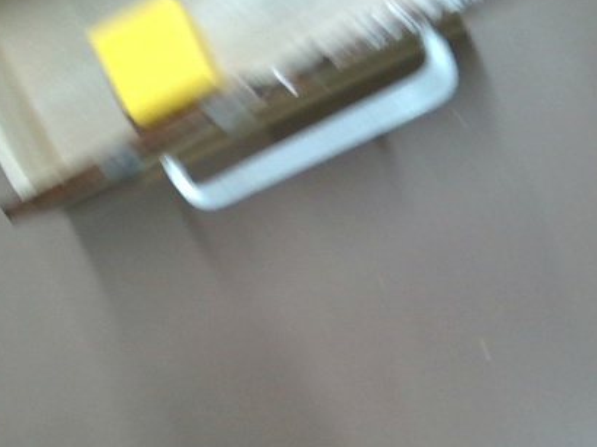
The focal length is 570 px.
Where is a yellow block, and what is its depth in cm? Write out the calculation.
Position in the image: (155, 57)
Edge pixels: (129, 8), (180, 108)
Apparent size = √((180 - 129)² + (108 - 8)²) = 112 px
Physical size ≈ 5.7 cm
Distance from the camera = focal length × physical size / apparent size = 570 × 5.7 / 112 = 29.0 cm
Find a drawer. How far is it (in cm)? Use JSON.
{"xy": [319, 2], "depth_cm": 33.0}
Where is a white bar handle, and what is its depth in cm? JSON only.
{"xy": [422, 91], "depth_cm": 30.4}
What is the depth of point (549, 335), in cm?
46.4
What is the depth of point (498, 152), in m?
0.448
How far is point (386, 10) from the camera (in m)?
0.269
